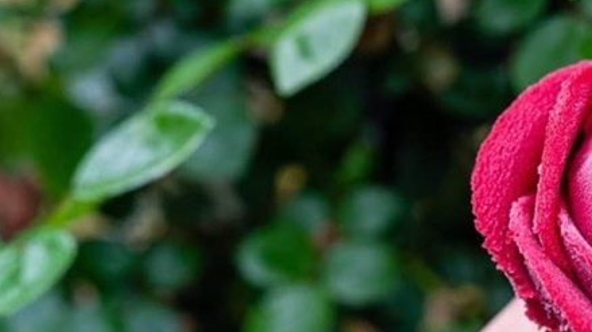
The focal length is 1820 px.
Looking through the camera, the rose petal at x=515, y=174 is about 0.306 m away.
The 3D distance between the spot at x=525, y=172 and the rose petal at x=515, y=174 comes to 0.002 m.
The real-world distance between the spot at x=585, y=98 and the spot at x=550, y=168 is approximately 0.015 m.
